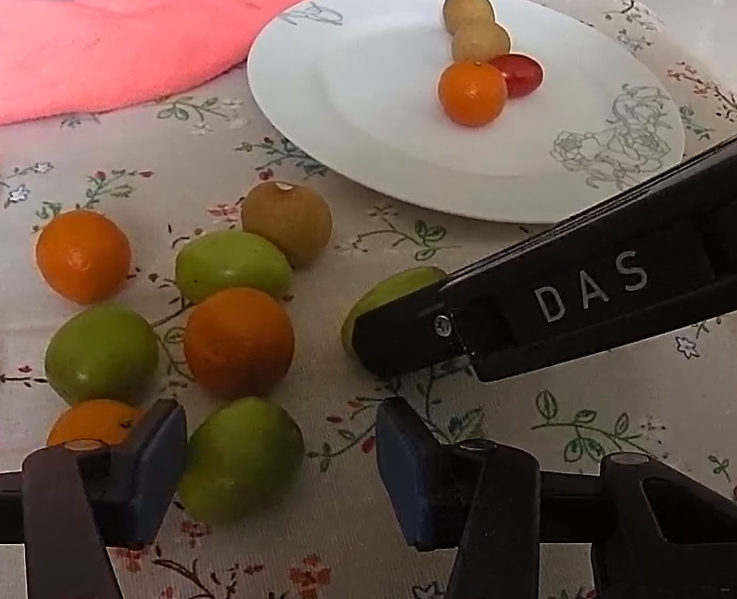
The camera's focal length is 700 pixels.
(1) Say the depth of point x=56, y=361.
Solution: 18.0 cm.
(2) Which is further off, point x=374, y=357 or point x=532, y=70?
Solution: Point x=532, y=70.
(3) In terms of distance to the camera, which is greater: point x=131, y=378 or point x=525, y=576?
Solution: Point x=131, y=378.
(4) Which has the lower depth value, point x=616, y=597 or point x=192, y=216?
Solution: Point x=616, y=597.
